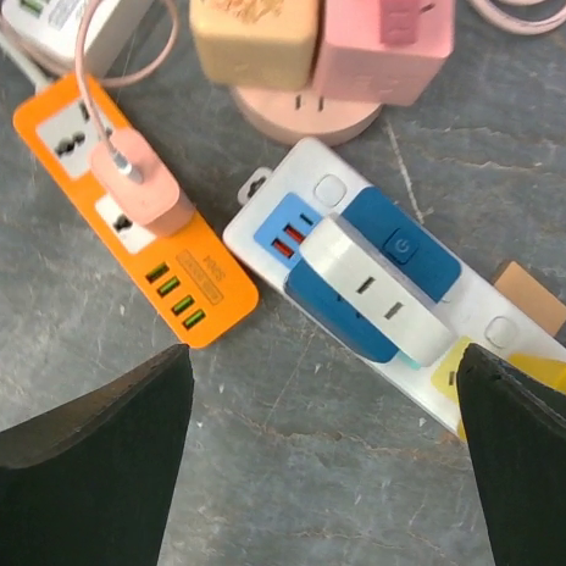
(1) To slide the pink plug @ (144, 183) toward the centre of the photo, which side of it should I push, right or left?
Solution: left
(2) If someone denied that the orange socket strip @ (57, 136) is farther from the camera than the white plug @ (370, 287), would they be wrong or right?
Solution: wrong
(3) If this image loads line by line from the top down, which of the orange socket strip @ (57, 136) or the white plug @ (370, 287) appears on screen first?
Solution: the orange socket strip
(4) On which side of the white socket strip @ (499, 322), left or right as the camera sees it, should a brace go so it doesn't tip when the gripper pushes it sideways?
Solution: right
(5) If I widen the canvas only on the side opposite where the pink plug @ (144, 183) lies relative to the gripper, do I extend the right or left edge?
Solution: right
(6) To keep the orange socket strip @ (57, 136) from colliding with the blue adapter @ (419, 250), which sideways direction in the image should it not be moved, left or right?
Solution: right
